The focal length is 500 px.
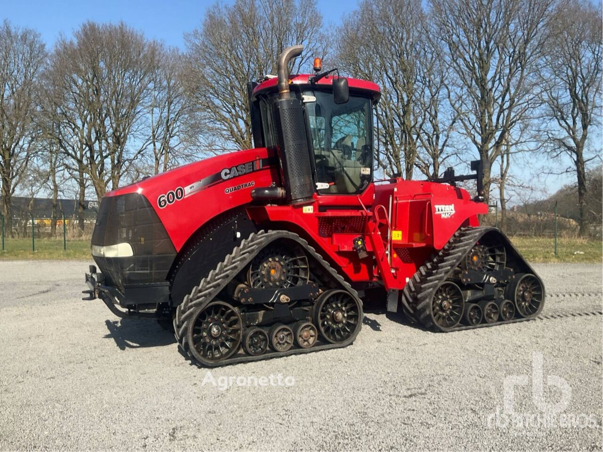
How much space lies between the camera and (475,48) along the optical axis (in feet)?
74.0

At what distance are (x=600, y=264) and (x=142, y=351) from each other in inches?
541

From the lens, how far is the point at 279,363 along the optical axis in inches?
198

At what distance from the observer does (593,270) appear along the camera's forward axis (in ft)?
42.7

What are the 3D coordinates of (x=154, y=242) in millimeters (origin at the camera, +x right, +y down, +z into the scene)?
(-1440, 160, 4914)

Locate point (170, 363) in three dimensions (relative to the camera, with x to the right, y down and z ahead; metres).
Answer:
(-1.35, 1.42, 5.14)

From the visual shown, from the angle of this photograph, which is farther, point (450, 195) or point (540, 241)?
point (540, 241)

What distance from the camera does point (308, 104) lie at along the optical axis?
5.66 m

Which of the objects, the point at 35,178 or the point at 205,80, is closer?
the point at 205,80

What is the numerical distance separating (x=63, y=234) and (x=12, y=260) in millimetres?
4940

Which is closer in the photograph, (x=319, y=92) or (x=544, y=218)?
(x=319, y=92)

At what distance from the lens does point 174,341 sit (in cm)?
602

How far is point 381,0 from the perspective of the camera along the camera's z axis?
22953mm

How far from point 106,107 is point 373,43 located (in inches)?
587

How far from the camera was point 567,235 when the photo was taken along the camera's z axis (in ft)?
71.3

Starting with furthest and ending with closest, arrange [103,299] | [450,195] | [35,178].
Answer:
[35,178], [450,195], [103,299]

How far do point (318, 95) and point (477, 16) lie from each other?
19.5 meters

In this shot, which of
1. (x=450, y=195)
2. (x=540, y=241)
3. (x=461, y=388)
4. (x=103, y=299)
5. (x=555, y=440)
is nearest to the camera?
(x=555, y=440)

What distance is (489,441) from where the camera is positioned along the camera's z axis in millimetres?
3393

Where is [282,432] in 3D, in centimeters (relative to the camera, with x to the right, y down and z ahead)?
(-13, 147, 355)

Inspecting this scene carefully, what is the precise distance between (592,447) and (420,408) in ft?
3.83

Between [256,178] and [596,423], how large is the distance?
383cm

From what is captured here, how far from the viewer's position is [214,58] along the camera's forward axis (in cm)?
2369
